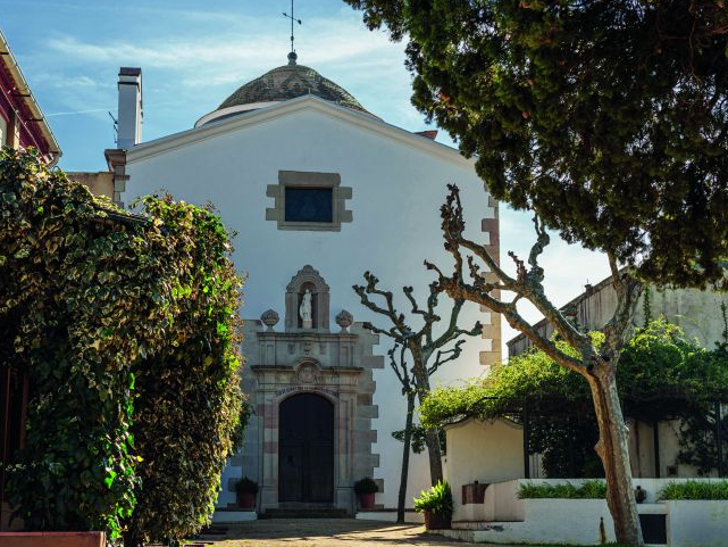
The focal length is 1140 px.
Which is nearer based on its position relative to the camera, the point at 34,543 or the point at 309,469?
the point at 34,543

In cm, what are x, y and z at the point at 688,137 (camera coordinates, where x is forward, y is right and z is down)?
(913, 259, -109)

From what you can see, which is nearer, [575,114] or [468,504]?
[575,114]

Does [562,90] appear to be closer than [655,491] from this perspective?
Yes

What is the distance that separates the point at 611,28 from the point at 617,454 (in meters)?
7.16

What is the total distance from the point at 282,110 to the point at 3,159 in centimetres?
1860

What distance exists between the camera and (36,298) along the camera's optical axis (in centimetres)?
894

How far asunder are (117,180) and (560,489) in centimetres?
1424

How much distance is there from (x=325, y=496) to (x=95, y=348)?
17.8m

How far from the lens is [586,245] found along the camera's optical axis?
1093 cm

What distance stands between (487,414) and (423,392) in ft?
11.4

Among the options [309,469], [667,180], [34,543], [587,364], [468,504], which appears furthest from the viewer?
[309,469]

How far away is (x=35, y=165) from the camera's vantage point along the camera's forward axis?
9.01 metres

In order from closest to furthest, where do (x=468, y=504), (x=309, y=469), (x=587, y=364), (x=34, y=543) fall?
(x=34, y=543) < (x=587, y=364) < (x=468, y=504) < (x=309, y=469)

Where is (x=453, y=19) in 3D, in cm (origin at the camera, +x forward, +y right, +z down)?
(867, 68, -192)

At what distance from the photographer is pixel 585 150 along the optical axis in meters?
9.75

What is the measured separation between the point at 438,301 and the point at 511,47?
715 inches

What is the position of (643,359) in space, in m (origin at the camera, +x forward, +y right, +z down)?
(18.05, 4.41, 1.36)

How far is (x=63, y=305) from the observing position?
895 centimetres

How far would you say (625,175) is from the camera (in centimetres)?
974

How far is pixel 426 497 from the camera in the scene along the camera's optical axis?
2019cm

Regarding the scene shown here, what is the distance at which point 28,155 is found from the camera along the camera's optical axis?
911cm

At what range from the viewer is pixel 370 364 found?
1041 inches
